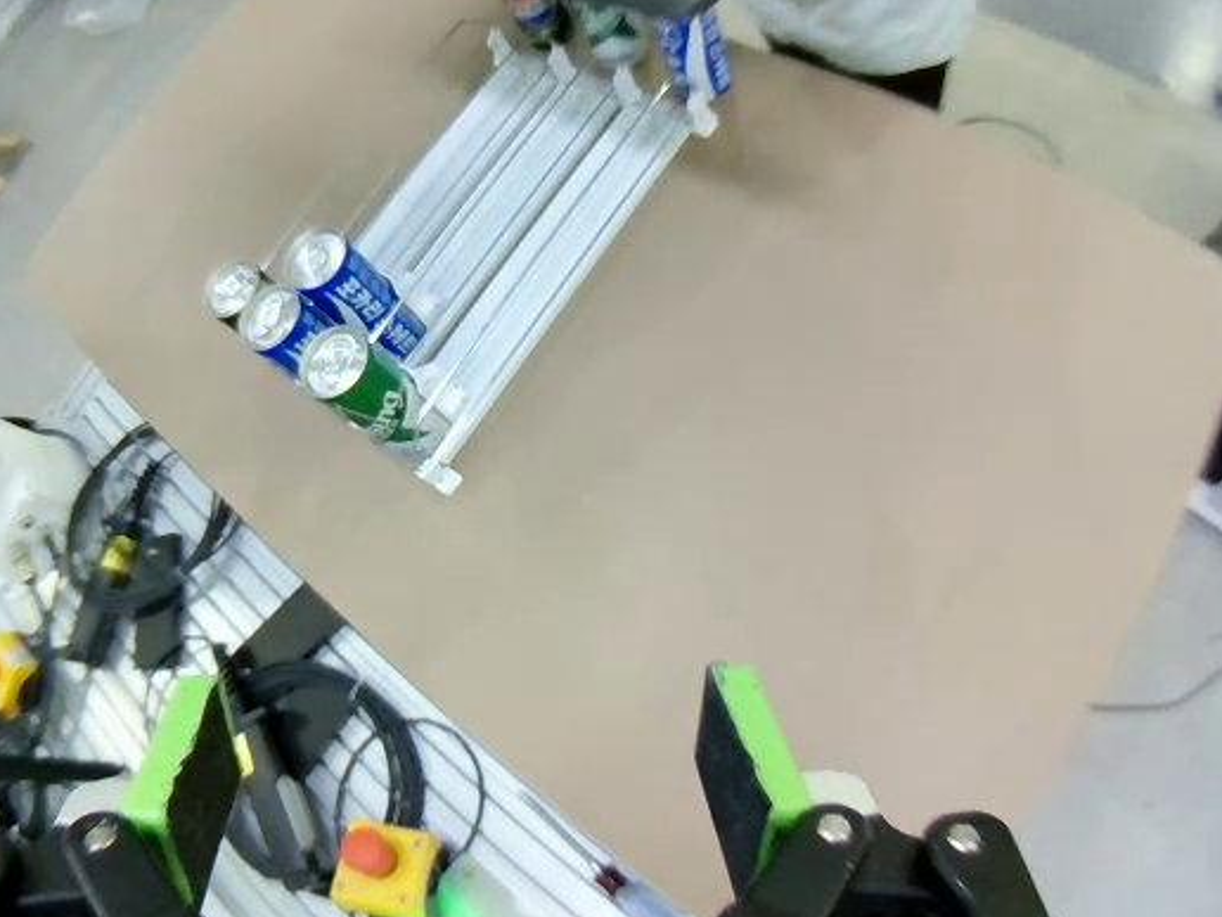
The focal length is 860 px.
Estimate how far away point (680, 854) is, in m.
0.49
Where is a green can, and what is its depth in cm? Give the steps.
Location: (349, 373)
Edge pixels: (349, 419), (397, 363)
Size in pixels = sqrt((397 - 349)^2 + (419 - 363)^2) = 74 px
Actual size ≈ 4.9 cm
Depth = focal length * actual size / size in pixels = 860 * 4.9 / 74 = 56.9 cm
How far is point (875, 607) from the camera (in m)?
0.50
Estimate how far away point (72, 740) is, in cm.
89.3
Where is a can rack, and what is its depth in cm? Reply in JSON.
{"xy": [517, 200], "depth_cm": 72.0}
